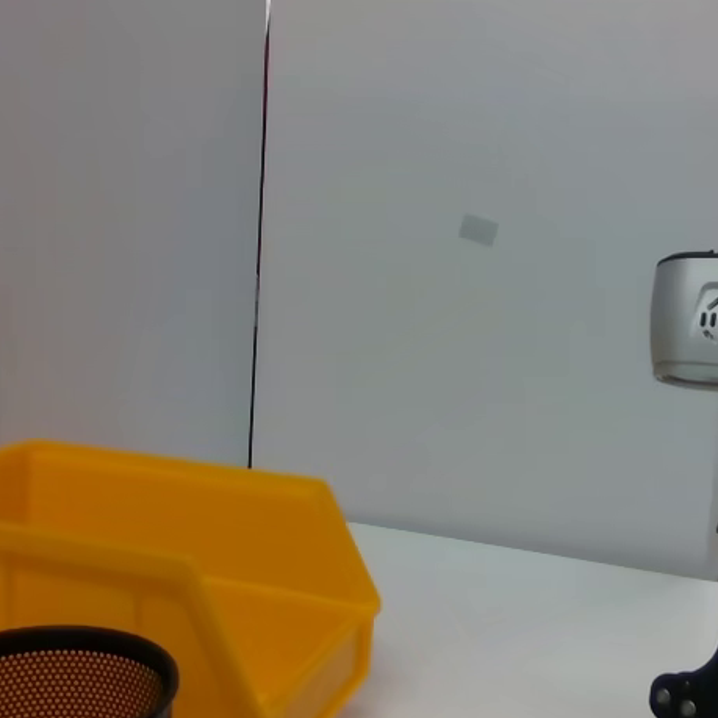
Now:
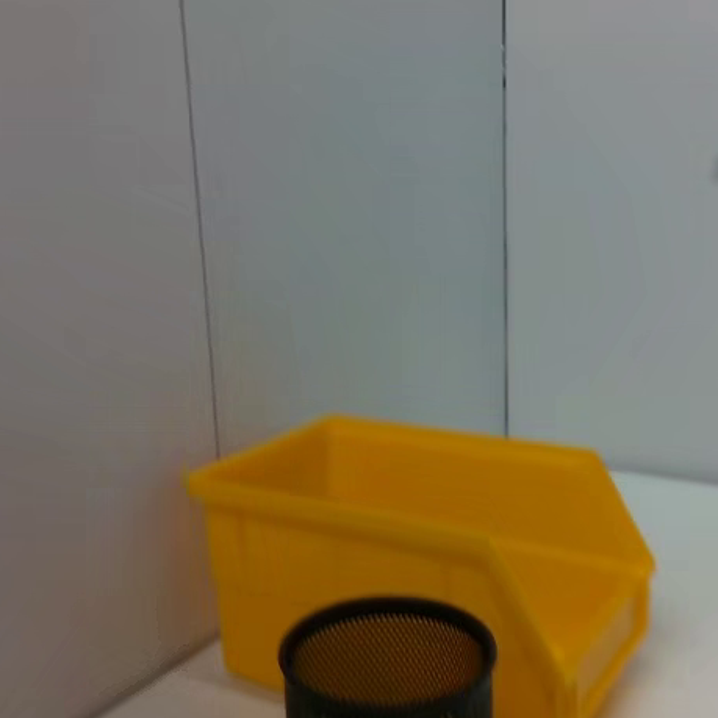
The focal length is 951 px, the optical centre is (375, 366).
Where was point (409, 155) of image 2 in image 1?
[154, 170]
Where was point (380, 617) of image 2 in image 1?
[45, 651]
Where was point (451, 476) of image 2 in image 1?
[168, 507]
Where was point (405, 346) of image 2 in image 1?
[139, 376]
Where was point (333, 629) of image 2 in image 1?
out of view
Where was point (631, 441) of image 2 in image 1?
[376, 492]
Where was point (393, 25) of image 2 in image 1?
[143, 30]
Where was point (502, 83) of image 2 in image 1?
[263, 118]
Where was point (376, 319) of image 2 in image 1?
[105, 342]
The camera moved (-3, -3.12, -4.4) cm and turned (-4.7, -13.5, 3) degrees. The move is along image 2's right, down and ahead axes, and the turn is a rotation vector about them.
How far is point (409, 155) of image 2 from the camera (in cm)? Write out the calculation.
Match in image 1: (154, 170)
Lens distortion: small
Without the rotation = (154, 170) rotated by (4.7, 13.5, -3) degrees = (368, 99)
Disparity in y = 99 − 155 = -56 px
Pixels from centre = 99 − 366 = -267 px
Depth = (focal length × move down − pixels from centre × move ahead) / disparity = (951 × (-3.12) − (-267) × (-4.4)) / (-56) = (-2967.12 − 1174.8) / (-56) = -4141.92 / (-56) = 74.0 cm
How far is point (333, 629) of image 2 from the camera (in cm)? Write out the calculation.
Match in image 1: out of view, so can't triangulate
Estimated depth ≈ 39.3 cm
